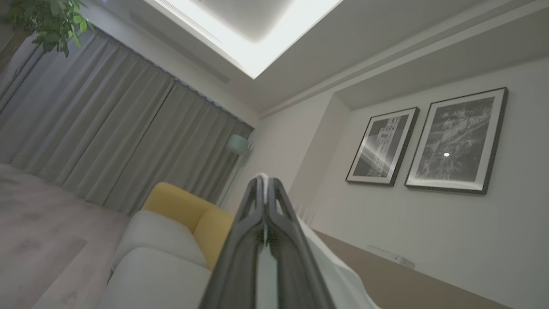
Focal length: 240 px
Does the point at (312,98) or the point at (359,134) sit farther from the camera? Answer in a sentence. The point at (312,98) is the farther one.
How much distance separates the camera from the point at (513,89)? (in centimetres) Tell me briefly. Somewhere near 127 centimetres.
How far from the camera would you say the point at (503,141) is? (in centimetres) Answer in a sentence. It's about 117 centimetres away.
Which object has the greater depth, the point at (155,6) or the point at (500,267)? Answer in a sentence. It would be the point at (155,6).
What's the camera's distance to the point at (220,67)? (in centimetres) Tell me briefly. Roughly 324 centimetres.
